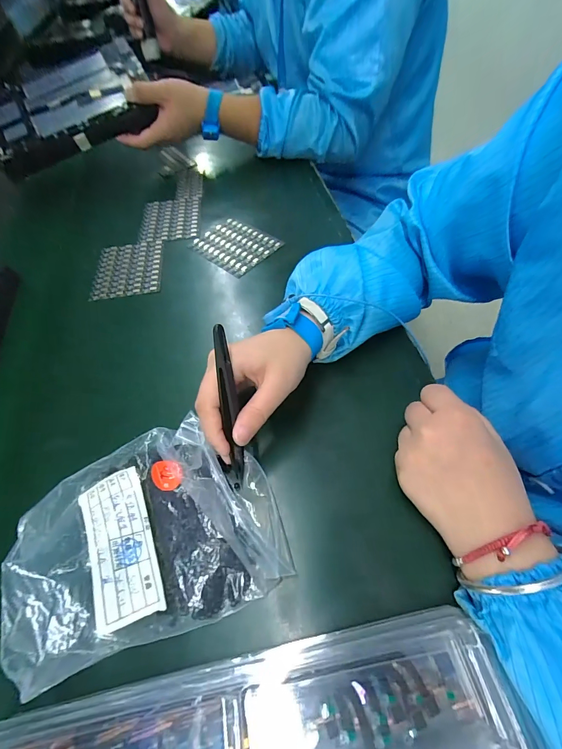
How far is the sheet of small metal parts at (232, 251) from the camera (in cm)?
42.9
